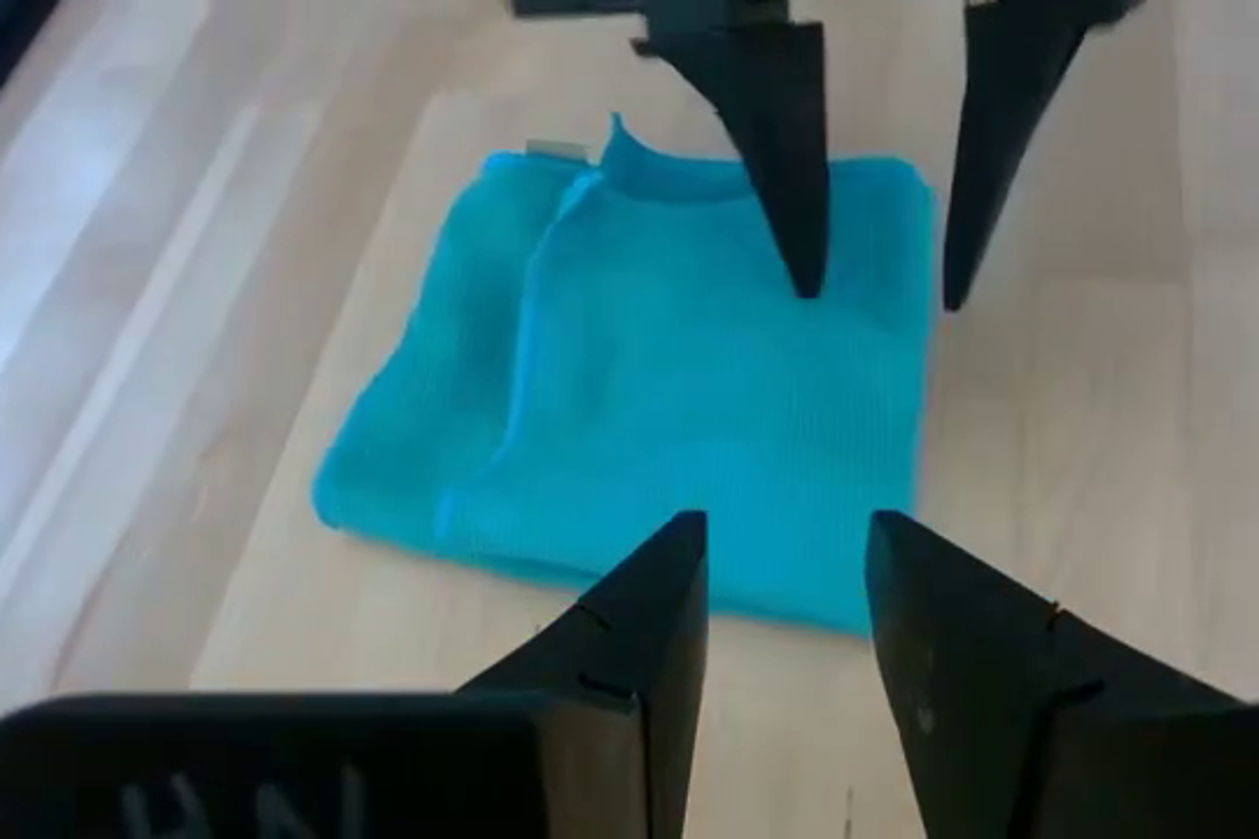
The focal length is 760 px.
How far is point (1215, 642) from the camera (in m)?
0.182
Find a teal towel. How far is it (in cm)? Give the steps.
Position in the image: (619, 385)
Edges: (409, 322), (918, 403)
Size in the image = sqrt((918 - 409)**2 + (403 - 322)**2) = 515 px
Actual size ~ 16.7 cm
Distance from the camera = focal length * actual size / size in the image = 760 * 16.7 / 515 = 24.6 cm
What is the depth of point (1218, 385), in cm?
20.7
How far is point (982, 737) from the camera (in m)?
0.070
